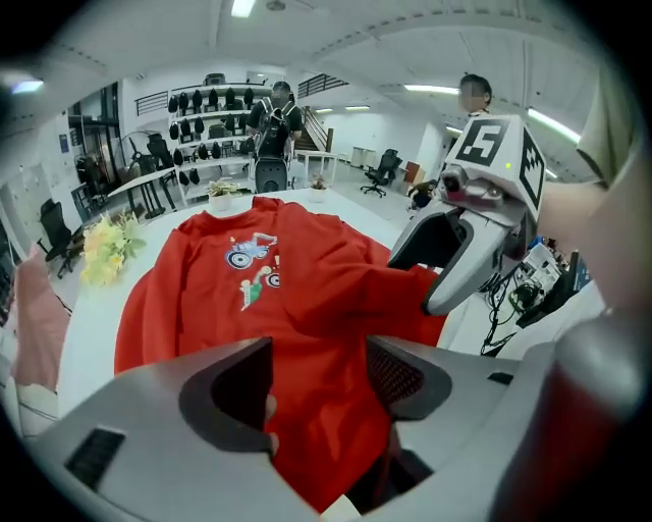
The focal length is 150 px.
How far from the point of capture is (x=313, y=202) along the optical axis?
46.4 centimetres

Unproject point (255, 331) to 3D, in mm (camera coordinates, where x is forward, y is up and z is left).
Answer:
(147, -75, 72)

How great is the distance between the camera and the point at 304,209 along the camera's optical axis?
334 mm

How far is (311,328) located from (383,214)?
297.8 cm

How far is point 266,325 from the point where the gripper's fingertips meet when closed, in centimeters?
8.5

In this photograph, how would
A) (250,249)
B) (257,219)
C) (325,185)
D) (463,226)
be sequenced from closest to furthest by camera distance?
(463,226)
(250,249)
(257,219)
(325,185)

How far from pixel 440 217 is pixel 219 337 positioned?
27.5 cm

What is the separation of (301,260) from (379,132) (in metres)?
6.324

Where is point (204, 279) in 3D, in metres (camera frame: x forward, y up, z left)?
(0.187, -0.027, 0.170)

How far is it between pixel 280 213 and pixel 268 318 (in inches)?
8.83

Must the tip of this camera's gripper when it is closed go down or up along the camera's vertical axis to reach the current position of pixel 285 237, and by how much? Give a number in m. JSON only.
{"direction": "up", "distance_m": 0.092}

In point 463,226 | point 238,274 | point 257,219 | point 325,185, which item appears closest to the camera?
point 463,226

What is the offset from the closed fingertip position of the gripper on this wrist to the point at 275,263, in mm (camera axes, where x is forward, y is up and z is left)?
(124, 49, 82)

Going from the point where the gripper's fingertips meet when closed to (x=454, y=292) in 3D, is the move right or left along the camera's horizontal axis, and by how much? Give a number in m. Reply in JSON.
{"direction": "right", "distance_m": 0.095}

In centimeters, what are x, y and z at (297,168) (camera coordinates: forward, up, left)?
(204.0, 135.5, 36.8)

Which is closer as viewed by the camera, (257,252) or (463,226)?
(463,226)

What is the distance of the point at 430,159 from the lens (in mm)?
4192

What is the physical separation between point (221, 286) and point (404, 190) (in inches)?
206.97

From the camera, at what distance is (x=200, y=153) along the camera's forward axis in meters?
1.655

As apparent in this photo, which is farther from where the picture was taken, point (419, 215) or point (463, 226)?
point (419, 215)

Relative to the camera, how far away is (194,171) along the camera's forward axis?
5.884 ft

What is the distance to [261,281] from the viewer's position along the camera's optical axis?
0.676 ft

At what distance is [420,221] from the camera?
0.161 m

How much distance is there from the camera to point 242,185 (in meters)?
2.518

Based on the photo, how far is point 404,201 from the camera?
3.648 m

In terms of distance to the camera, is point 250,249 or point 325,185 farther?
point 325,185

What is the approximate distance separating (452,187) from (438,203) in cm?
3.0
